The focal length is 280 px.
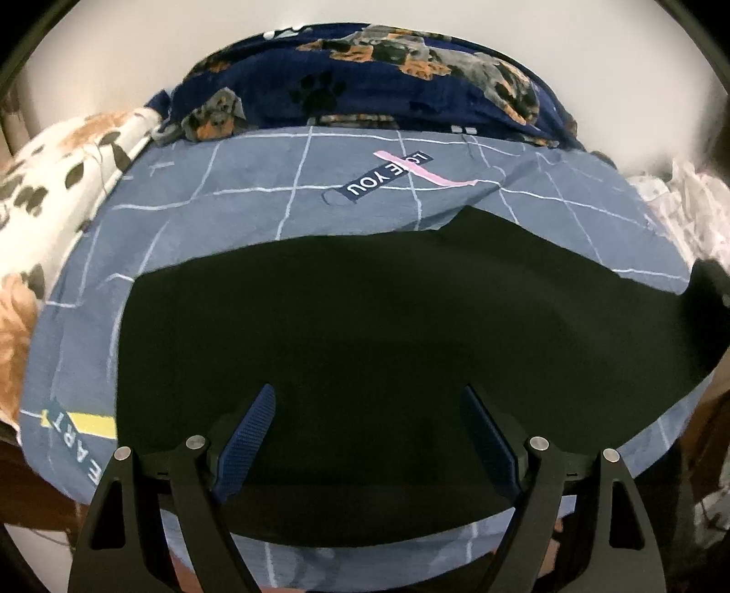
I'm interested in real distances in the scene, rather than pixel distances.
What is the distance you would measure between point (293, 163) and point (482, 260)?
9.40 inches

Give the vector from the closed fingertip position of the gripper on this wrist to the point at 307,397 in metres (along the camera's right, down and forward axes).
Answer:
(-0.030, 0.011, 0.007)

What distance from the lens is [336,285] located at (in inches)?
6.34

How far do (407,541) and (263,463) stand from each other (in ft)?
0.310

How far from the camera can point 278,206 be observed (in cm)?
25.1

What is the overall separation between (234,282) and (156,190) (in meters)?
0.262

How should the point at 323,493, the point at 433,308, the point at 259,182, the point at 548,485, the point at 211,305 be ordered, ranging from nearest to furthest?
the point at 548,485 < the point at 323,493 < the point at 211,305 < the point at 433,308 < the point at 259,182

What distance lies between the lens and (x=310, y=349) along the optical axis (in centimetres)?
14.8

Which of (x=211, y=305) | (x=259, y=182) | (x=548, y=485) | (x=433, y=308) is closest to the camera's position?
(x=548, y=485)

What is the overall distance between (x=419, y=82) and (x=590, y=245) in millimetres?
328

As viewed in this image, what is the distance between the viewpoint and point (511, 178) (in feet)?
1.033

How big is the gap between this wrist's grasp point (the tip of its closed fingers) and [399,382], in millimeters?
25

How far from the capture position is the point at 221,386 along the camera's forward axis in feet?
0.433

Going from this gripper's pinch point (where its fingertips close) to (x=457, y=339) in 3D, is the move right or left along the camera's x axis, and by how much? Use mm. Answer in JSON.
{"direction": "right", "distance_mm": 55}

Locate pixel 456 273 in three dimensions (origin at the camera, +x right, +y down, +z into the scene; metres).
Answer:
(0.060, -0.023, 0.179)

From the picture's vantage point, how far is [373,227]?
242 millimetres

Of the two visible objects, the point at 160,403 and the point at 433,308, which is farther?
the point at 433,308

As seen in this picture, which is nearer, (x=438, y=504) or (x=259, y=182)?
(x=438, y=504)

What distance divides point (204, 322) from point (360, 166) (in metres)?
0.244

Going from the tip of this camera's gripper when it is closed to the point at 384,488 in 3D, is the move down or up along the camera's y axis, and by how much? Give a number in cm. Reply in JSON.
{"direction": "down", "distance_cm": 5.7}

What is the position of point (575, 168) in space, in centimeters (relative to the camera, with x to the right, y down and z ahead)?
(42.0, -28.1, 39.3)

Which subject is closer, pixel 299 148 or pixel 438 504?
pixel 438 504

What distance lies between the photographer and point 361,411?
5.45 inches

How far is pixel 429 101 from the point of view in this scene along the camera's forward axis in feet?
1.067

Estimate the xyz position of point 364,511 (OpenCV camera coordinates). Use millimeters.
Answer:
(-1, 103, 115)

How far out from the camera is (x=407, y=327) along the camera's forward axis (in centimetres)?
16.0

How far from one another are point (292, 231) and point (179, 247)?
108mm
